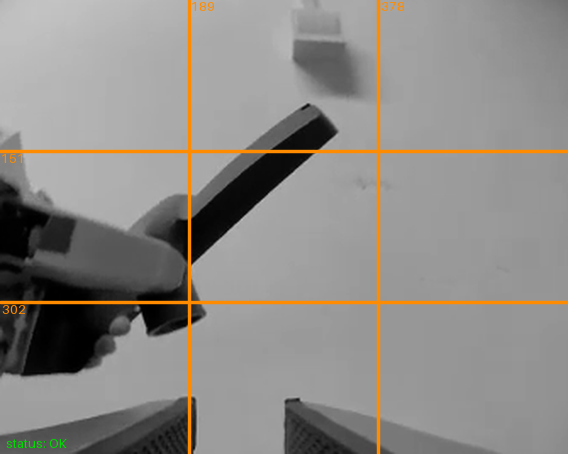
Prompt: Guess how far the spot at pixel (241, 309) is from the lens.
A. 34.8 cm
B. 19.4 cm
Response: A

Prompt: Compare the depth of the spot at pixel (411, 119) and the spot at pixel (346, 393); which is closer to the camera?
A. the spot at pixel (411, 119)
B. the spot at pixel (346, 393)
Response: B

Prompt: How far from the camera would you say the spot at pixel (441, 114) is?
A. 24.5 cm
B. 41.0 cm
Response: B

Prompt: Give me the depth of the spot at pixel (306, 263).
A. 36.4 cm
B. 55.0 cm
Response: A

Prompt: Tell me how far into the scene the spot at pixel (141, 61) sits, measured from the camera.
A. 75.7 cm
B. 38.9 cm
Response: B

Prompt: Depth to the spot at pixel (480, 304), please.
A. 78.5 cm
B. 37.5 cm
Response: B

